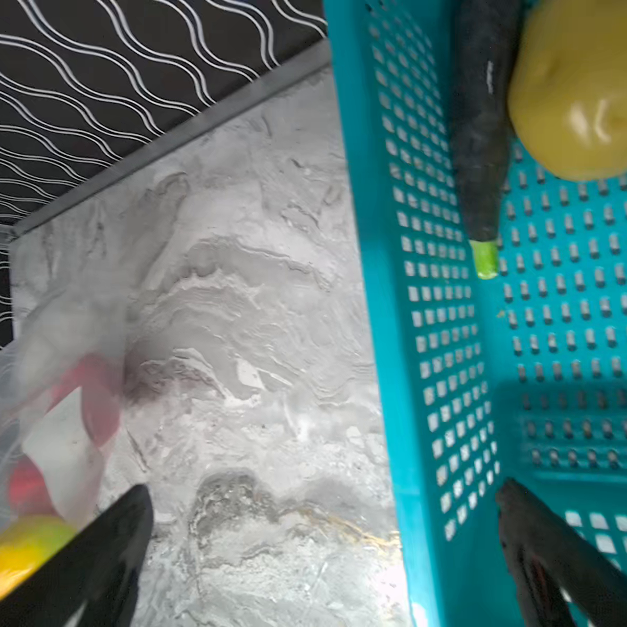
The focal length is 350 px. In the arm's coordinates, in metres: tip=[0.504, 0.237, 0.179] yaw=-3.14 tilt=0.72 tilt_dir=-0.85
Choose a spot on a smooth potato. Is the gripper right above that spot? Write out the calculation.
Smooth potato: pixel (591, 92)
Where the gripper would land: (392, 443)
Offset right in the image ≈ 0.077 m
Offset up in the image ≈ 0.139 m
Image right, in the arm's axes = (cos(yaw), sin(yaw)) = (cos(-3.14), sin(-3.14)) = (-1.000, -0.002)
Image up, in the arm's axes = (-sin(yaw), cos(yaw)) = (0.002, -1.000)
Move = offset right × image right + offset up × image up = 0.077 × (-1.000, -0.002) + 0.139 × (0.002, -1.000) = (-0.077, -0.139) m
New position = tip + move = (0.504, 0.237) + (-0.077, -0.139) = (0.427, 0.098) m
Distance to move = √((-0.077)² + (-0.139)²) = 0.159 m
Lined up (within 0.02 m)? 0.159 ≥ 0.02, so no
